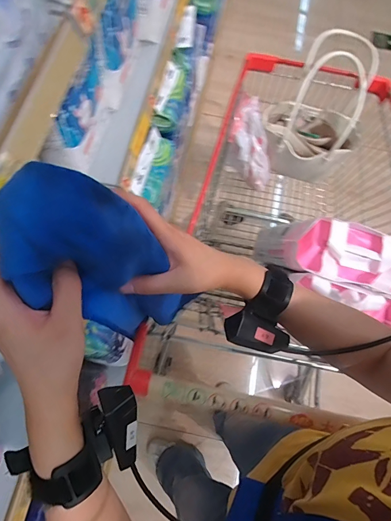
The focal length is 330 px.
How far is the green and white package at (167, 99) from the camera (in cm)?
118.4
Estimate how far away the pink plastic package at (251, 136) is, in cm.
100.4
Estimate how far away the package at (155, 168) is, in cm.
115.8
